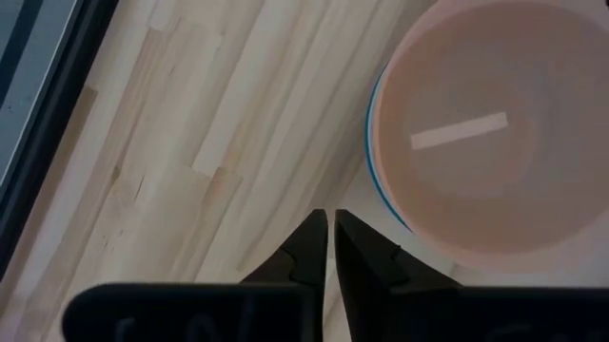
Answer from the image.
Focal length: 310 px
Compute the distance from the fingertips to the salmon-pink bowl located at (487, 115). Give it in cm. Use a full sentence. The gap between the jaw tips and the salmon-pink bowl located at (487, 115) is about 20.1 cm.
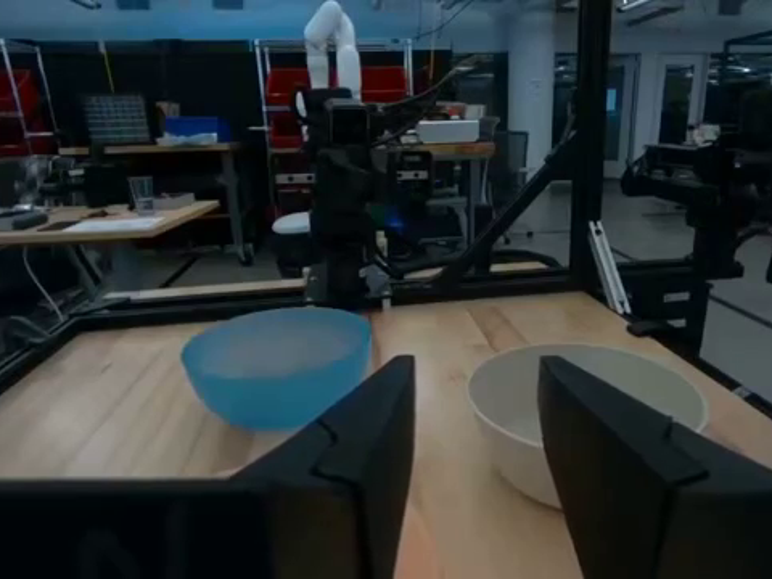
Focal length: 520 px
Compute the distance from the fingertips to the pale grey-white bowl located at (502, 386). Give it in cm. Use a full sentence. The gap between the jaw tips and the pale grey-white bowl is about 34.7 cm.
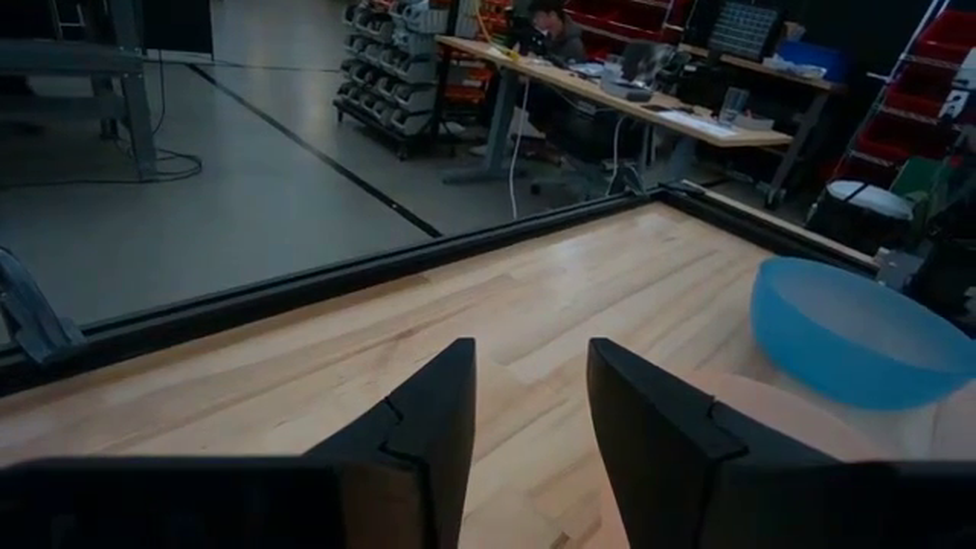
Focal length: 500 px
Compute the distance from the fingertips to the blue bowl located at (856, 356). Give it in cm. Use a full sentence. The gap between the jaw tips and the blue bowl is about 34.3 cm.
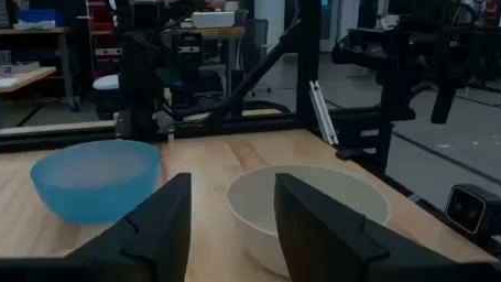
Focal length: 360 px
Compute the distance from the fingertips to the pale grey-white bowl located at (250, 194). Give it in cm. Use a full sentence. The gap between the jaw tips and the pale grey-white bowl located at (250, 194) is about 34.6 cm.
